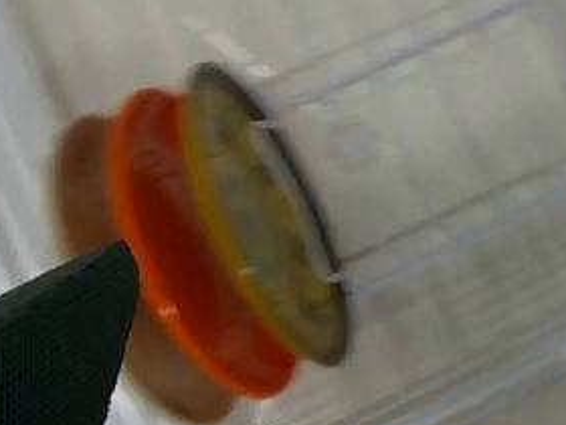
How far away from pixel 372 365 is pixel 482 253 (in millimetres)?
89

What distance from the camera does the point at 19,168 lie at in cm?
48.1

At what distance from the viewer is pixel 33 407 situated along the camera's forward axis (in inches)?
4.47

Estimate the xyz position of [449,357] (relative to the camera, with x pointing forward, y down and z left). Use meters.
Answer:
(0.451, 0.082, -0.096)

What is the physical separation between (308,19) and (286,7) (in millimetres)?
15

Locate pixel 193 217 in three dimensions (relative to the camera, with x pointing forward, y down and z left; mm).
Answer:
(335, 2, 36)

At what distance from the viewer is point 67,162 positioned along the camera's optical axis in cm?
33.1

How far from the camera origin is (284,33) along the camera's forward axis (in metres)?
0.465

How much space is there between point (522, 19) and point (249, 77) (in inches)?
6.58

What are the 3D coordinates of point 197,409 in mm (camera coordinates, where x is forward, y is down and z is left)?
(336, 80, 34)

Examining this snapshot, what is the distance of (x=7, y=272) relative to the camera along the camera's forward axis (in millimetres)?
479

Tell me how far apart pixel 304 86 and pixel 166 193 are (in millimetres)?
159

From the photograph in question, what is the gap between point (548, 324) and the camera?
44.9 centimetres

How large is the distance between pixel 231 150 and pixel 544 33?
22.2 cm

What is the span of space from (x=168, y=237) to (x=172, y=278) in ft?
0.055

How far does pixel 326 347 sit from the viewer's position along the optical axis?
35.9cm

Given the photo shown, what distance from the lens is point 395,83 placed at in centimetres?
46.3

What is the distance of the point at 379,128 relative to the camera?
0.462m
